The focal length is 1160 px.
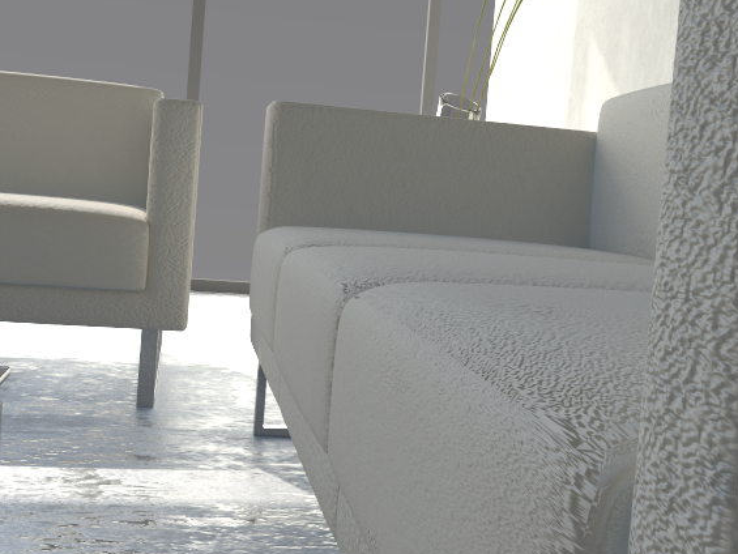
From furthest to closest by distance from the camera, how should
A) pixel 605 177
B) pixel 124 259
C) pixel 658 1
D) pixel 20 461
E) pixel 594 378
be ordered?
pixel 658 1 > pixel 124 259 > pixel 605 177 > pixel 20 461 > pixel 594 378

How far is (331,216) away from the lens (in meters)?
2.05

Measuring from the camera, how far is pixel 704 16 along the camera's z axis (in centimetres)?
30

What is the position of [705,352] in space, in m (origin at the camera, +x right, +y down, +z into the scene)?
(0.09, 0.02, 0.29)

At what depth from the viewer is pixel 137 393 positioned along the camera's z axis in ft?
7.40

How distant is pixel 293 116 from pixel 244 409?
618 millimetres

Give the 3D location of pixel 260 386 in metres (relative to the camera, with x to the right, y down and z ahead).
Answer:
(-0.19, 0.19, 2.06)

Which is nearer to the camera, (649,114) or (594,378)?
(594,378)

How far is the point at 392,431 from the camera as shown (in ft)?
2.01

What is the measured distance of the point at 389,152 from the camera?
2.05 metres

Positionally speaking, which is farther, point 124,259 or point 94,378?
point 94,378

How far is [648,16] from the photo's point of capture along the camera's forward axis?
2498mm

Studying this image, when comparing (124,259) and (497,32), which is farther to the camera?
(497,32)

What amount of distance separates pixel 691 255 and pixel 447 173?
5.85 ft

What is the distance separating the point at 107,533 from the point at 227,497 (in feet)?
0.77

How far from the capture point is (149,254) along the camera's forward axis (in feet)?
7.32

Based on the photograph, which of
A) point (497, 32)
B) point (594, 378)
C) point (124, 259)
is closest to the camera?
point (594, 378)

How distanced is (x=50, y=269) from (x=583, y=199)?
990 mm

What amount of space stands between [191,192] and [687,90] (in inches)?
77.4

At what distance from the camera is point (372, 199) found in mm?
2056

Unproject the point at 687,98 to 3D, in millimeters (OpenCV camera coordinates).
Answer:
(87, -49, 310)

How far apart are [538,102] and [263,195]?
1435 millimetres

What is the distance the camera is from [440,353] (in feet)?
1.84
